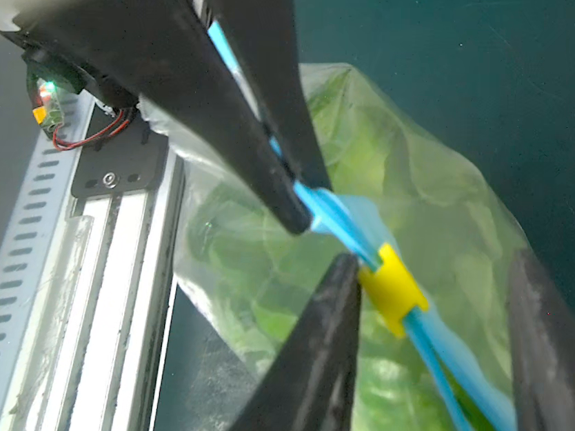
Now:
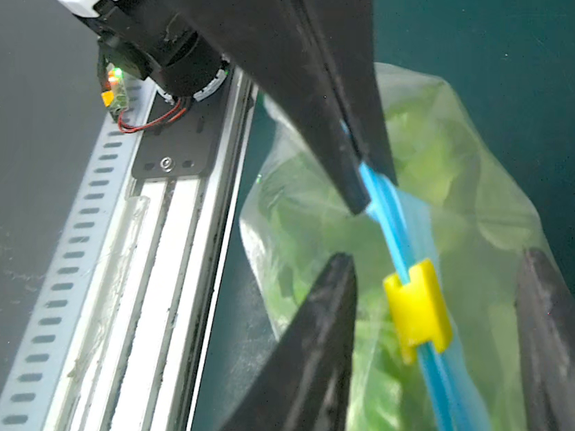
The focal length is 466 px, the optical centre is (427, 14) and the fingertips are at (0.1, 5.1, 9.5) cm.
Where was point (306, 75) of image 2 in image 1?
[227, 103]
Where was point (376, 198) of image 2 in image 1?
[320, 210]
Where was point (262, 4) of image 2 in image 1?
[173, 36]
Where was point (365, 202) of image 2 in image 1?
[307, 219]
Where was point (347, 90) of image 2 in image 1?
[274, 113]
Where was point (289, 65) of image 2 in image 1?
[207, 96]
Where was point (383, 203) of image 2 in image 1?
[329, 212]
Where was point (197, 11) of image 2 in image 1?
[100, 50]
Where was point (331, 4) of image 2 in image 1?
[251, 27]
